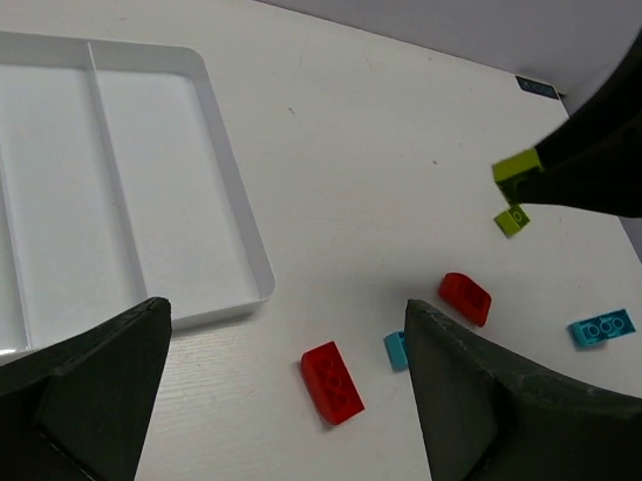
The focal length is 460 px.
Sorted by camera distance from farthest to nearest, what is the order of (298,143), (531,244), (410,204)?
(531,244), (410,204), (298,143)

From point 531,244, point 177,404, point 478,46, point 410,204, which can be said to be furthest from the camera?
point 478,46

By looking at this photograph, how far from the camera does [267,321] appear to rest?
0.402m

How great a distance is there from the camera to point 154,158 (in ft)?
1.368

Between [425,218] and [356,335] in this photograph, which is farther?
[425,218]

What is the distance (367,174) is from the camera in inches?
21.37

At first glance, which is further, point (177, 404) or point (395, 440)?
point (395, 440)

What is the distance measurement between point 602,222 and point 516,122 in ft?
0.697

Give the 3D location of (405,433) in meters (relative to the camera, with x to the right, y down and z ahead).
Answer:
(0.078, 0.178, 0.418)

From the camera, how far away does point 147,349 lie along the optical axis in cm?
12.7

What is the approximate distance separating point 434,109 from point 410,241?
0.788 ft

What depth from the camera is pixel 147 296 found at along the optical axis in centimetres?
35.1

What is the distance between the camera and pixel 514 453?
7.1 centimetres

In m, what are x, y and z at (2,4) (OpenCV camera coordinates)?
(-0.292, -0.217, 0.414)

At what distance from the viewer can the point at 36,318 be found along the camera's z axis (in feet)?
1.035

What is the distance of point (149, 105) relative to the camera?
43.8 centimetres

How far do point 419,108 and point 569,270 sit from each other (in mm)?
309

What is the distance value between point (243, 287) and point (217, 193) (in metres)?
0.095

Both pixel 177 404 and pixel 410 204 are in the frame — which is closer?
pixel 177 404

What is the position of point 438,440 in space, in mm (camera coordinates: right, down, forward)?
(29, 49, 111)

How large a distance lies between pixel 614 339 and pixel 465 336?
25.48 inches

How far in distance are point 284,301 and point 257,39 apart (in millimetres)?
329

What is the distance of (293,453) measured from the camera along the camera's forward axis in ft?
1.188
